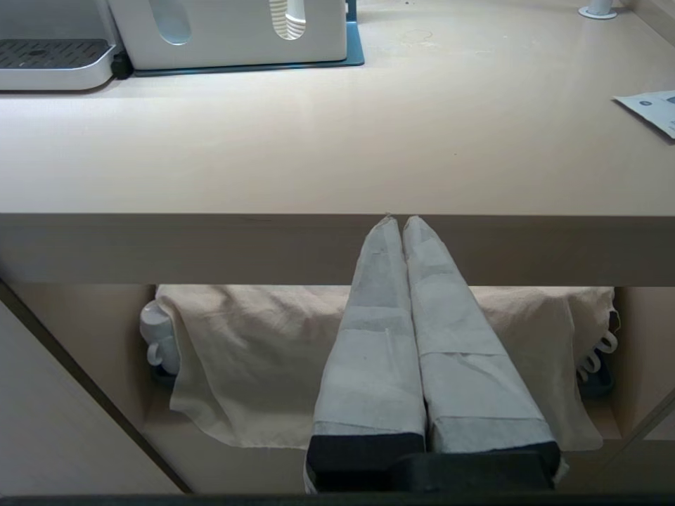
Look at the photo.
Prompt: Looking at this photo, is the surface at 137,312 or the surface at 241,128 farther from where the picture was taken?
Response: the surface at 137,312

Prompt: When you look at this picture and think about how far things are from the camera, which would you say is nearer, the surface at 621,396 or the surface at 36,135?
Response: the surface at 36,135

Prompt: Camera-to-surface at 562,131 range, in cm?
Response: 46.5 centimeters

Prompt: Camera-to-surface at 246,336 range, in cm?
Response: 73.6 centimeters

